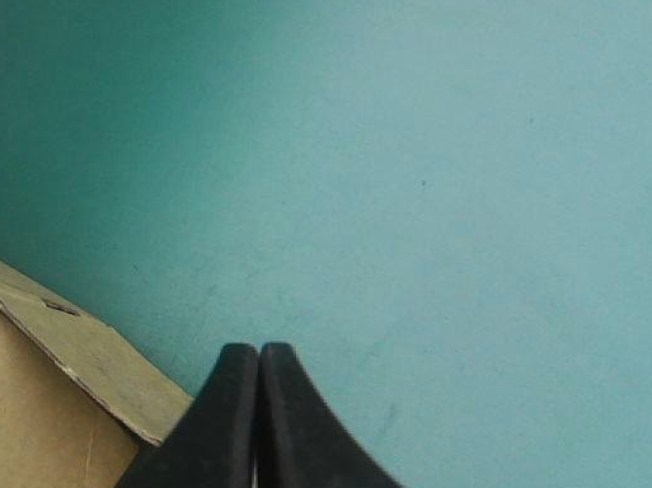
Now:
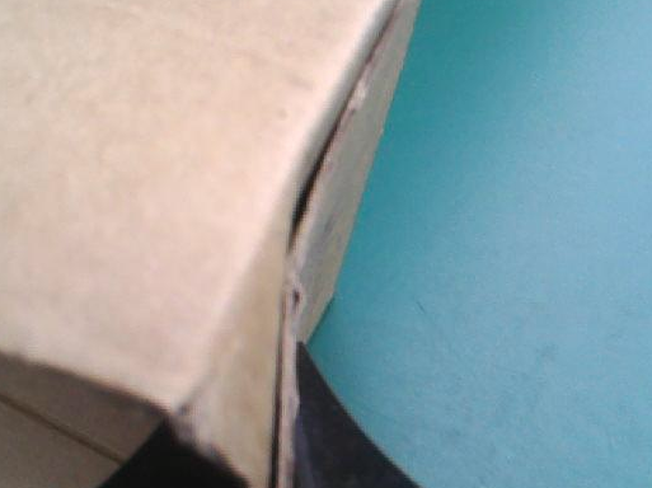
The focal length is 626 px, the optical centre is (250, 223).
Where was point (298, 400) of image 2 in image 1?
on the gripper
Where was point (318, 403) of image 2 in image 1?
on the gripper
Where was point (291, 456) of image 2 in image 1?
on the gripper
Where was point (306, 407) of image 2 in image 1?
on the gripper
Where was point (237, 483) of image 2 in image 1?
on the gripper
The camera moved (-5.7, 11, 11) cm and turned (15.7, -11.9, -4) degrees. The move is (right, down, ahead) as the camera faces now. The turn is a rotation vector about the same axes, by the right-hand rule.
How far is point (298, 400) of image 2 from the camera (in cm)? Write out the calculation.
Same point in image 1: it moves with the camera, so can't triangulate
Depth by eye ≈ 9.4 cm
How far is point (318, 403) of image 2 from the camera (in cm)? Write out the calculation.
Same point in image 1: it moves with the camera, so can't triangulate
Depth by eye ≈ 9.4 cm
